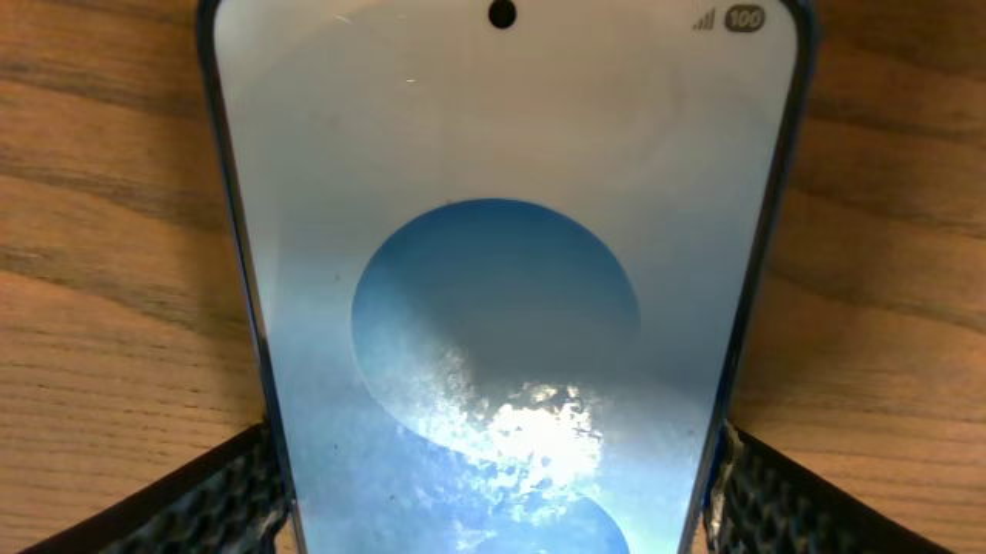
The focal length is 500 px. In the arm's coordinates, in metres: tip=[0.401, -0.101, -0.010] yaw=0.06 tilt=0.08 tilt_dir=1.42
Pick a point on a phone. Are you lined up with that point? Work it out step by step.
Phone: pixel (504, 159)
Spot straight below the gripper: (491, 454)
Error right in the image ≈ 0.001 m
Error up in the image ≈ 0.057 m
Image right, in the arm's axes = (cos(yaw), sin(yaw)) = (cos(0.06), sin(0.06)) = (0.998, 0.060)
Image up, in the arm's axes = (-sin(yaw), cos(yaw)) = (-0.060, 0.998)
Move = error right × image right + error up × image up = 0.001 × (0.998, 0.060) + 0.057 × (-0.060, 0.998) = (-0.002, 0.057) m
Target = tip + move = (0.401, -0.101) + (-0.002, 0.057) = (0.399, -0.044) m
Distance to move = √((-0.002)² + 0.057²) = 0.057 m
Lined up (within 0.02 m)? 0.057 ≥ 0.02, so no
